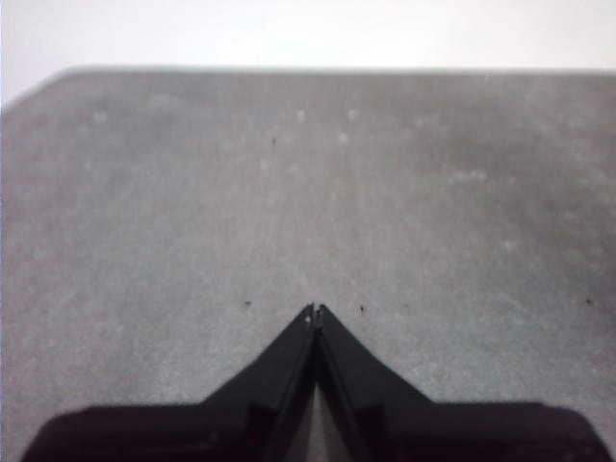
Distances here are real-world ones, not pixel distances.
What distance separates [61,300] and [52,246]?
63mm

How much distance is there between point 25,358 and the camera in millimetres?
242

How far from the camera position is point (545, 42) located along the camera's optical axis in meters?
0.668

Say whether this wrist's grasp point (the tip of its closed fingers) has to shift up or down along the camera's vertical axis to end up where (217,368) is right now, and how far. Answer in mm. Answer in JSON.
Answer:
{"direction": "down", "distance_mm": 47}

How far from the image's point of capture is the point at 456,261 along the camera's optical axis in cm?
31.2

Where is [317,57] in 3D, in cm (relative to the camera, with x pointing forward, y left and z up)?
(67.6, -0.3, 26.9)

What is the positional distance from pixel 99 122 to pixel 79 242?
0.238 metres

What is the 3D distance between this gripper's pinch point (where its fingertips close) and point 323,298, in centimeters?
14.9

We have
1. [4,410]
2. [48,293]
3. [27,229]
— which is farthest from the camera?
[27,229]

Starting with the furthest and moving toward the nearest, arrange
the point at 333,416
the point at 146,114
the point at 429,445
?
the point at 146,114
the point at 333,416
the point at 429,445

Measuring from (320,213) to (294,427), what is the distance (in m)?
0.276

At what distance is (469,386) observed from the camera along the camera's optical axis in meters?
0.230

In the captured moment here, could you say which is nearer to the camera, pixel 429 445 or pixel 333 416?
pixel 429 445

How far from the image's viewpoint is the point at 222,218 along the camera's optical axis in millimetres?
354

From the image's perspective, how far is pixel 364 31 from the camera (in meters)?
0.654

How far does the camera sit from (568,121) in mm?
523

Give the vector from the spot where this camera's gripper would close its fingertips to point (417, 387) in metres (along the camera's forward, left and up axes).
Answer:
(0.096, -0.053, -0.054)

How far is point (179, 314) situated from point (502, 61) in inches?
25.24

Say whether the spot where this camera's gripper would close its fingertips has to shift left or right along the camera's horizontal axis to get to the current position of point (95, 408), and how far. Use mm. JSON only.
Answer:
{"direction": "left", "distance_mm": 29}

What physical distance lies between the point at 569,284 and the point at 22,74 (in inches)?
31.16

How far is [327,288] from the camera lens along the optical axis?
0.289 meters

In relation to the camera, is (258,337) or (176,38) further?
(176,38)

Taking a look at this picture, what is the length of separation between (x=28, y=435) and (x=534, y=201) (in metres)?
0.387

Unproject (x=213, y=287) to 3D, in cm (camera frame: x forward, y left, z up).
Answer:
(28.9, 6.8, -3.7)

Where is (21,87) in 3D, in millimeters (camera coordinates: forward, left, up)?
(697, 467, 230)

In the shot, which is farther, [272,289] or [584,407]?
[272,289]

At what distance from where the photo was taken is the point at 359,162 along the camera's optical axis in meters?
0.438
